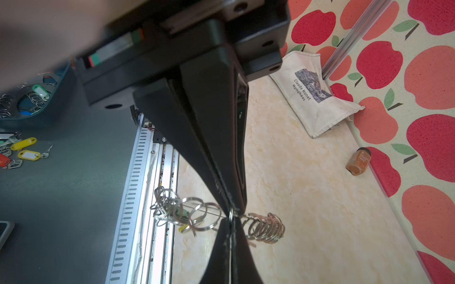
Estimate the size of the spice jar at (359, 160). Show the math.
Physical span ≈ 11.1 cm
Endpoints: (351, 173), (368, 149)
Span in pixels = √((368 − 351)² + (173 − 149)²) = 29 px
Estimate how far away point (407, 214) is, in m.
0.54
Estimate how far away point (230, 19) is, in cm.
6.9
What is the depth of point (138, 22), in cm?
6.3
